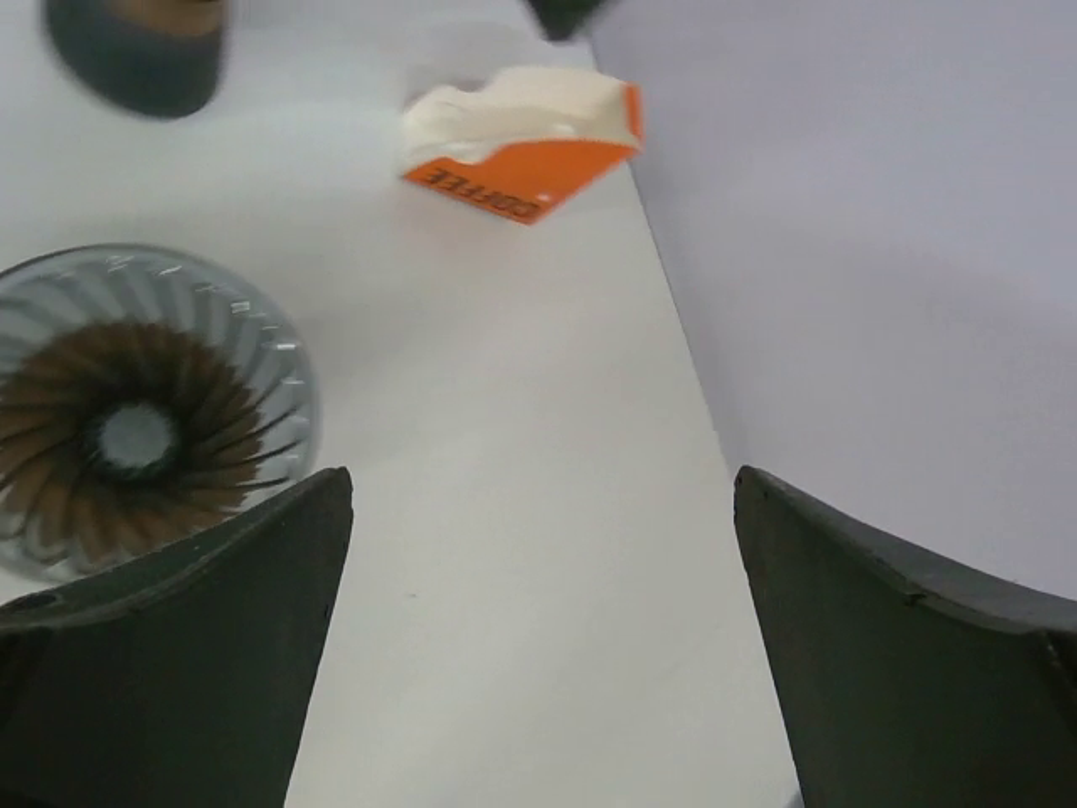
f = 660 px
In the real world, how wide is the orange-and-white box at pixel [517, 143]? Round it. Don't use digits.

five inches

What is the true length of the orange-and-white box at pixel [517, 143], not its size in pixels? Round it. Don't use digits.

seven inches

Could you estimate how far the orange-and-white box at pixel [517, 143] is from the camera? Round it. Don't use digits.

eighteen inches

